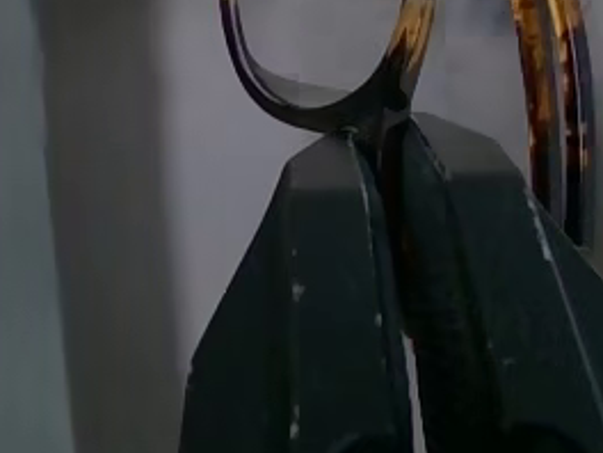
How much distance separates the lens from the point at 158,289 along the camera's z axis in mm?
160

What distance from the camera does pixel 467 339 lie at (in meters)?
0.066

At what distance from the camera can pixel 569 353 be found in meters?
0.064

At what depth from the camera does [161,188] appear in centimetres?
16.6

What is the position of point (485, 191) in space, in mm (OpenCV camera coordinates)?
(15, -3, 75)

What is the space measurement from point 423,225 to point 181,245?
3.68 inches

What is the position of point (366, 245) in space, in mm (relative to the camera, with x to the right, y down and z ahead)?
(5, 1, 72)

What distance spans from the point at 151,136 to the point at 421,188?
0.097m

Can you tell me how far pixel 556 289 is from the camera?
6.8 centimetres

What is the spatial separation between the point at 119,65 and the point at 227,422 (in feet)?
0.388

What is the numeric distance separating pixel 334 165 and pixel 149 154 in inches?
3.50

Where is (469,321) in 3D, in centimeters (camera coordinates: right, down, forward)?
(1.2, 0.7, 6.6)

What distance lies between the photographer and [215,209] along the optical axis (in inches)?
6.59

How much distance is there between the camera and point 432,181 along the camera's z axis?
0.255ft

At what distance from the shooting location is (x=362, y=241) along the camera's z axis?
0.238 ft

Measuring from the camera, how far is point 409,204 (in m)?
0.080
